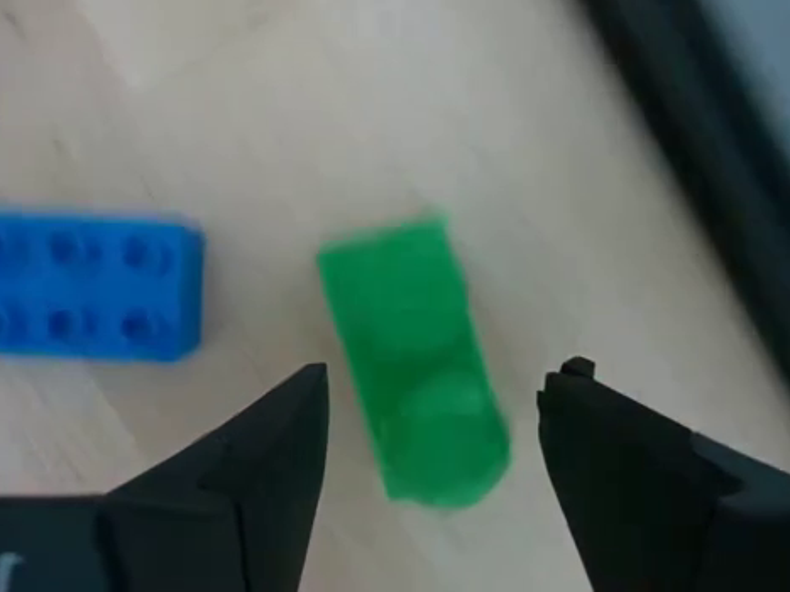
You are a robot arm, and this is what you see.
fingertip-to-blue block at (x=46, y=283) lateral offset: 8.3 centimetres left
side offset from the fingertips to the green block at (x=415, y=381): 0.1 centimetres left
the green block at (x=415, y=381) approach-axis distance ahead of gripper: 2.2 centimetres
